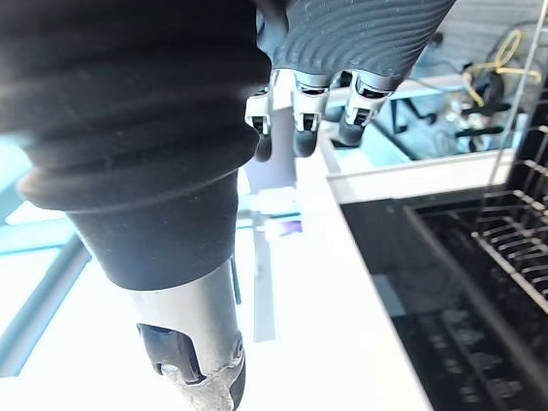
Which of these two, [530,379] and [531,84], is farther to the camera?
[531,84]

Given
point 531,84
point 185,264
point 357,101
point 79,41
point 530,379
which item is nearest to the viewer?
point 79,41

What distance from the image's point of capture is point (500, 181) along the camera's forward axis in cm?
48.9

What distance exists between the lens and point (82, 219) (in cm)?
5.4

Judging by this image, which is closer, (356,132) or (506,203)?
(356,132)

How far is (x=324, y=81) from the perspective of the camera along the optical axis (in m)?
0.146

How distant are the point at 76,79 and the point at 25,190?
0.022 m

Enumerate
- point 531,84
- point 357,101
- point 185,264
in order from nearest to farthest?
point 185,264
point 357,101
point 531,84

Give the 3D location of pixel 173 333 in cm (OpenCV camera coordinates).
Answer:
(-2.3, 3.0, 6.7)

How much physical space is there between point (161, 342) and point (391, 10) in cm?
9.6

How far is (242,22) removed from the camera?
0.177ft

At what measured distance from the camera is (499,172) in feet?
1.660

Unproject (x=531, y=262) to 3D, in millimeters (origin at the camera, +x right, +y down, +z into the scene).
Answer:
(312, 69, 353)

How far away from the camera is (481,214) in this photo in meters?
0.441

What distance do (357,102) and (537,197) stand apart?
0.459 meters

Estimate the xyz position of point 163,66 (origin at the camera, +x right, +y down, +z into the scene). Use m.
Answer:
(-0.017, -0.021, 0.047)

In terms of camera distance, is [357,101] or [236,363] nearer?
[236,363]

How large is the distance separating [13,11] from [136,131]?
0.067 ft

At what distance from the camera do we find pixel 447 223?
0.431 metres

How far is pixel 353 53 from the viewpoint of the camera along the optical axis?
9.4cm

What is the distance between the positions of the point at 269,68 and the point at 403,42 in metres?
0.051

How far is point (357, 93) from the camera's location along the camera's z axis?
14.1 centimetres

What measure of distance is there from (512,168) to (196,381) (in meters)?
0.555
